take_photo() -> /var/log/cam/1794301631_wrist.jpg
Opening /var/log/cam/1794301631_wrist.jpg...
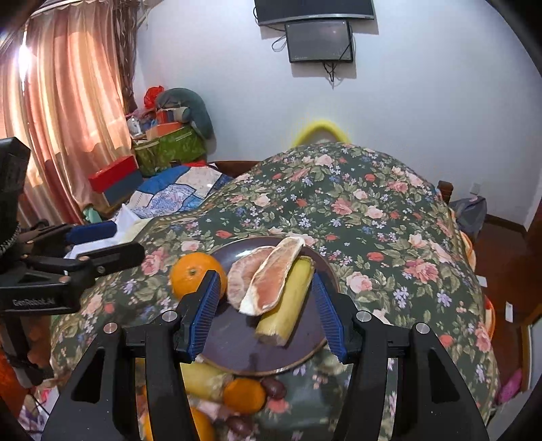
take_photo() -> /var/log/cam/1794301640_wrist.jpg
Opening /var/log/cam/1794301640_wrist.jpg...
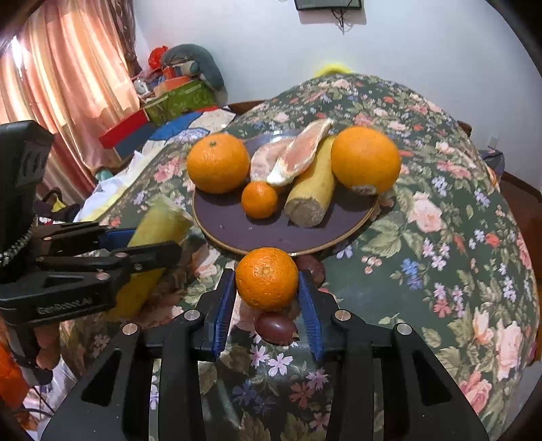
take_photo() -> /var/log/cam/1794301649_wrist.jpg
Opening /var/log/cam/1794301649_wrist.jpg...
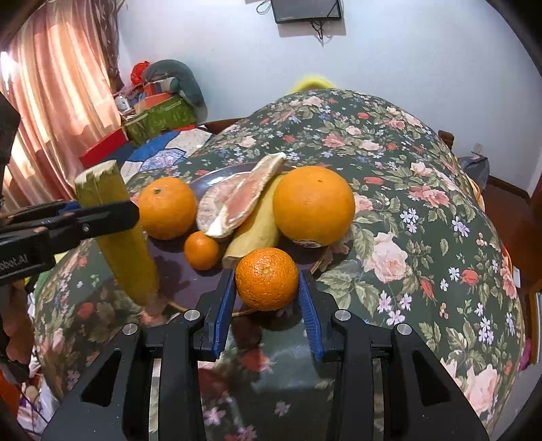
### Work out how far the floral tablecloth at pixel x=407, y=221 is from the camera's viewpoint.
17.4 centimeters.

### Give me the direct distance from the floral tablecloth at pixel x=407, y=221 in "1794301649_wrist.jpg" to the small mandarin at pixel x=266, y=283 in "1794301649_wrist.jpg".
16.0 centimeters.

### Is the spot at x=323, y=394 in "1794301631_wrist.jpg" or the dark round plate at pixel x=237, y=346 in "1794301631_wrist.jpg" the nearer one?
The spot at x=323, y=394 in "1794301631_wrist.jpg".

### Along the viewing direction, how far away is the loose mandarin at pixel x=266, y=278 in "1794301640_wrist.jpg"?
10.6 centimeters.

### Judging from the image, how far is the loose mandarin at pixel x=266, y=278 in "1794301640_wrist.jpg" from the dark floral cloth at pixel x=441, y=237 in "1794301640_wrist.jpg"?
15.7 centimeters.

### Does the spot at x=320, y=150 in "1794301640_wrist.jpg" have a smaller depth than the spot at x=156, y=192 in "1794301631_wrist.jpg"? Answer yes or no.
Yes.

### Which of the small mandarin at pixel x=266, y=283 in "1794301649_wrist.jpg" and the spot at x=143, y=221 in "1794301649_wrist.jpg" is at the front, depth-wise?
The small mandarin at pixel x=266, y=283 in "1794301649_wrist.jpg".

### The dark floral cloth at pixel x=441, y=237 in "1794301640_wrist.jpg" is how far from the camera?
13.5 centimeters.

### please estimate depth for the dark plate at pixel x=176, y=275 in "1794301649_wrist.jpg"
17.8 centimeters.

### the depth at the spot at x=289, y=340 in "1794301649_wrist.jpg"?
12.6 centimeters.

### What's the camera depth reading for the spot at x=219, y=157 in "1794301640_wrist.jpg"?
18.6 centimeters.

